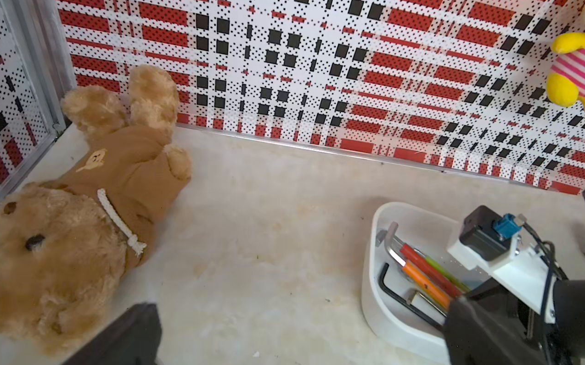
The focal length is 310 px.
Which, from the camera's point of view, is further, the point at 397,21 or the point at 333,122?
the point at 333,122

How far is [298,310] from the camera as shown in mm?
386

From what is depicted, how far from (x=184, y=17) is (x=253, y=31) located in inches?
4.12

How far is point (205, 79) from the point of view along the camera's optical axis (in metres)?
0.53

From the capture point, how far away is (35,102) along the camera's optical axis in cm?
48.7

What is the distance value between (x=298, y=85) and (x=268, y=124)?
0.334ft

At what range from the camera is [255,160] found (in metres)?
0.53

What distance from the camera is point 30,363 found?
0.31 meters

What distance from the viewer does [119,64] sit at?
50.2cm

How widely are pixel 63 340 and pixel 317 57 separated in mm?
448

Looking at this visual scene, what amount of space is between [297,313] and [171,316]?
0.14 meters

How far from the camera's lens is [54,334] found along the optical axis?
0.882 feet

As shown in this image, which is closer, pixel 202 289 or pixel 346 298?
pixel 202 289

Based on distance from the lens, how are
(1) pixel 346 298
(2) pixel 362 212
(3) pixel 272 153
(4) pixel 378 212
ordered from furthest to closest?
1. (3) pixel 272 153
2. (2) pixel 362 212
3. (4) pixel 378 212
4. (1) pixel 346 298

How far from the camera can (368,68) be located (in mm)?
509

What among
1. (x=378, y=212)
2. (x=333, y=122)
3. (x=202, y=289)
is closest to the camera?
(x=202, y=289)

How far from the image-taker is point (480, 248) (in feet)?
0.89

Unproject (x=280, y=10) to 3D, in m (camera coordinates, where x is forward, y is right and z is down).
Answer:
(0.437, -0.018, -0.242)

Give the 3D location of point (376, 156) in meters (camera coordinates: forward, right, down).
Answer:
(0.615, 0.170, -0.051)

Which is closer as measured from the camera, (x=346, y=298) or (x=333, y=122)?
(x=346, y=298)

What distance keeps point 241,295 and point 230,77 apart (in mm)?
329

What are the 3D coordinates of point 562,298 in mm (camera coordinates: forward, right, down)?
(259, 220, 87)

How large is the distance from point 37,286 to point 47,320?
0.03 meters
